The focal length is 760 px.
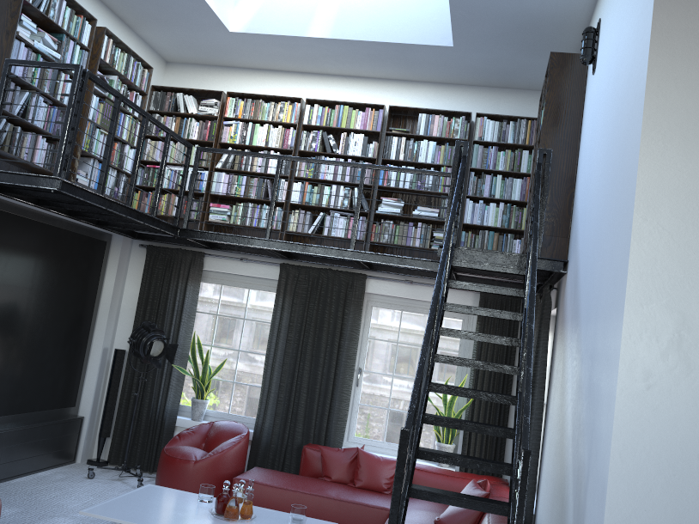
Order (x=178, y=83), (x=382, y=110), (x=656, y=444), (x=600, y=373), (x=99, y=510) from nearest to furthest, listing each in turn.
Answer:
(x=656, y=444) < (x=600, y=373) < (x=99, y=510) < (x=382, y=110) < (x=178, y=83)

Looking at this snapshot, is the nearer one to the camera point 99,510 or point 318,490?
point 99,510

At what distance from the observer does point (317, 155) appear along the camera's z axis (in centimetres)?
806

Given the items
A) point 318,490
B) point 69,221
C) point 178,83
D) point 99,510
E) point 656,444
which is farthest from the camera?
point 178,83

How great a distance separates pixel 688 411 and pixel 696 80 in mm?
1346

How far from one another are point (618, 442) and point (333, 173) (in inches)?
181

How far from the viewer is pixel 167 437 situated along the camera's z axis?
26.4ft

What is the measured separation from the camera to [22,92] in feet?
19.1

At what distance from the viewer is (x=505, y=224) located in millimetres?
7551

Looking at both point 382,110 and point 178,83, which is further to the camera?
point 178,83

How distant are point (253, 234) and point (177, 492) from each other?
290 centimetres

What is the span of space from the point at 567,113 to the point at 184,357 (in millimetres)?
4667

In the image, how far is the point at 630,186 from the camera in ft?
10.8

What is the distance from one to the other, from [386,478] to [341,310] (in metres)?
1.71

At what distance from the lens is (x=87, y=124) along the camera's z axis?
667cm

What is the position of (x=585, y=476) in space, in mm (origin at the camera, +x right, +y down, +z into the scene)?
(1102, 1000, 3658)

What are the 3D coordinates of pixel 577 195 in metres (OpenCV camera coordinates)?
(1.65, -0.48, 5.55)

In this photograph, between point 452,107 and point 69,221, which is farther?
point 452,107

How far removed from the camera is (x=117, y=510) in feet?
18.4

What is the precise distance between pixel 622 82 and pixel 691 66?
2.43 ft

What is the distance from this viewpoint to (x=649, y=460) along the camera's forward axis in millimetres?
3041

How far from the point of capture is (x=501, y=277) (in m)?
6.85

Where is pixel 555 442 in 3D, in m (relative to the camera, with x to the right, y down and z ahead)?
(1.35, 1.19, 5.13)
